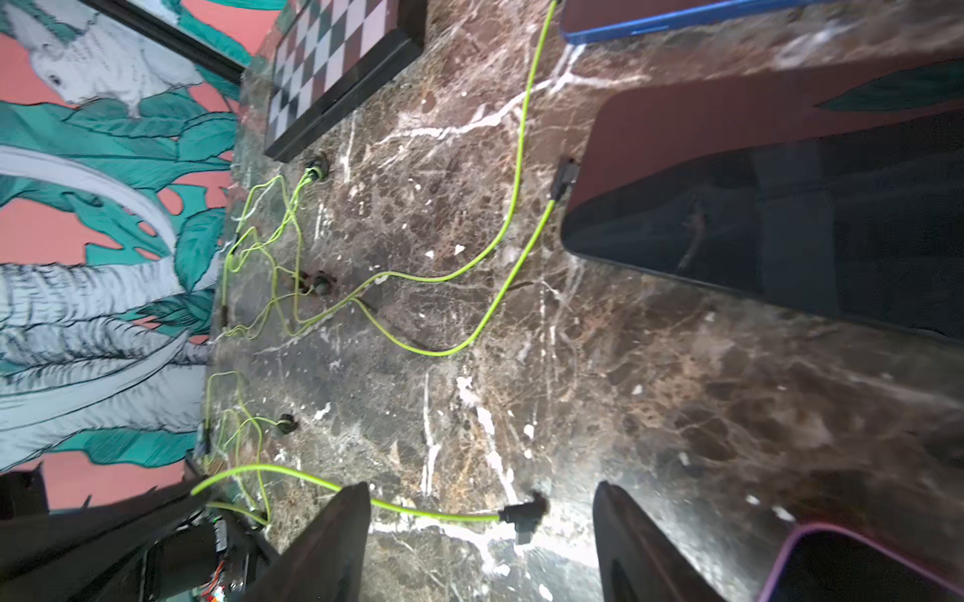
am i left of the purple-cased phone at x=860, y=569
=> Yes
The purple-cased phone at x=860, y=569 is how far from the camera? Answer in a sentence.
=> The purple-cased phone at x=860, y=569 appears at a camera distance of 0.092 metres.
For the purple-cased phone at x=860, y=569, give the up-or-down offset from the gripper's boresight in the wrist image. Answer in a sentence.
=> For the arm to point straight at the purple-cased phone at x=860, y=569, its up/down shift in the gripper's own frame is 0.012 metres down.
